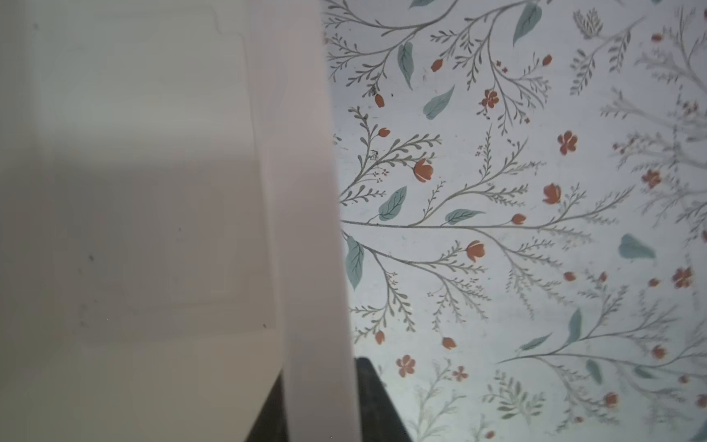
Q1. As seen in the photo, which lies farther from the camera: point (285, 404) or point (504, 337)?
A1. Point (504, 337)

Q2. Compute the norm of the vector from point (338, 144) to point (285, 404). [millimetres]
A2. ~184 millimetres

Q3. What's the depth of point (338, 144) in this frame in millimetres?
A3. ~218 millimetres

